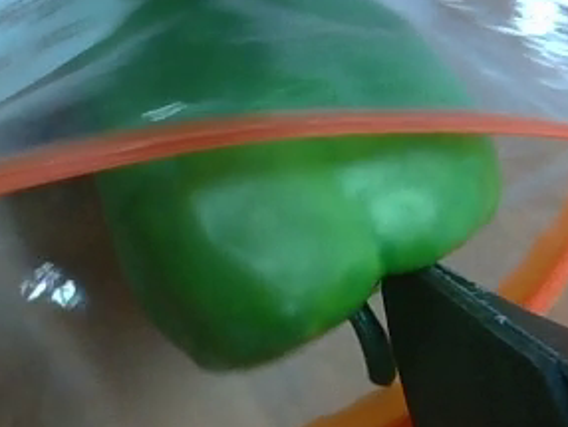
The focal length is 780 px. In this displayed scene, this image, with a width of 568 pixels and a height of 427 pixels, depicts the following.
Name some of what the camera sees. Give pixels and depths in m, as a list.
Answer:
- green pepper (288, 201): 0.123 m

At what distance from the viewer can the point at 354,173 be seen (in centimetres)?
12.9

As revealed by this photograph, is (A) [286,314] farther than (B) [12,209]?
No

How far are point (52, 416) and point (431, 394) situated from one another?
0.10m

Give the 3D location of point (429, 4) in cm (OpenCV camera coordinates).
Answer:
(4.0, -5.9, 22.5)

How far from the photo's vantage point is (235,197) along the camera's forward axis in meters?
0.12

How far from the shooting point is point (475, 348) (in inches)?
4.42

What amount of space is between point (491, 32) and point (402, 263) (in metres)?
0.12

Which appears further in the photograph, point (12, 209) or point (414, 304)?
point (12, 209)

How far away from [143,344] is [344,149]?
0.09m

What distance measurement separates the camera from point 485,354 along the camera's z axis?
0.359 ft

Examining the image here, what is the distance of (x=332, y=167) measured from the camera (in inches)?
5.02

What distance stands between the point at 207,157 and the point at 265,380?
0.320ft

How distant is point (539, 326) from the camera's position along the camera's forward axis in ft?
0.36

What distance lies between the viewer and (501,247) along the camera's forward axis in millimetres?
235

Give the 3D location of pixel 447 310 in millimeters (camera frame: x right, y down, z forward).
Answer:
(24, 14, 123)

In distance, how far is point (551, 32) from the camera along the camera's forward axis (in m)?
0.24
